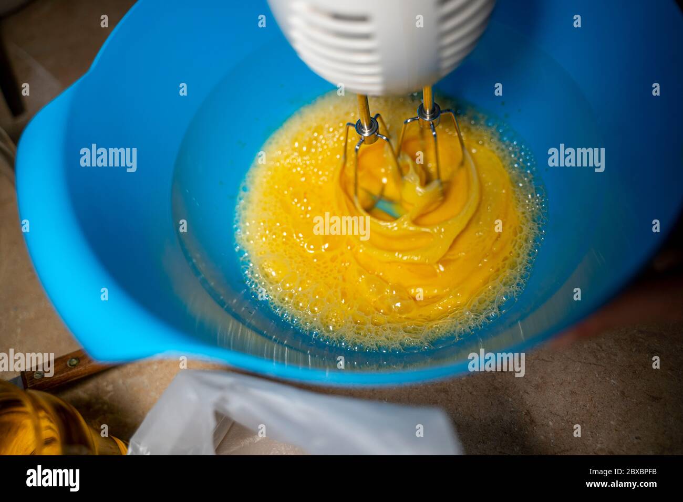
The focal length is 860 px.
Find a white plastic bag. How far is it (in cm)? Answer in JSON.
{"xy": [281, 421], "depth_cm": 52.5}
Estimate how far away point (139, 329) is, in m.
0.462
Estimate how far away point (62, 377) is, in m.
0.615
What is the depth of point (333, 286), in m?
0.570
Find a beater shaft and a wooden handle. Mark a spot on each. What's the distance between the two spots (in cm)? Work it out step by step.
Beater shaft: pixel (368, 138), depth ≈ 53.8 cm
Wooden handle: pixel (63, 372), depth ≈ 61.8 cm
Offset across the image ≈ 26.9 cm
Depth offset = 61.8 - 53.8 = 8.0 cm
Total distance = √(offset across the image² + depth offset²) = √(26.9² + 8.0²) = 28.1 cm
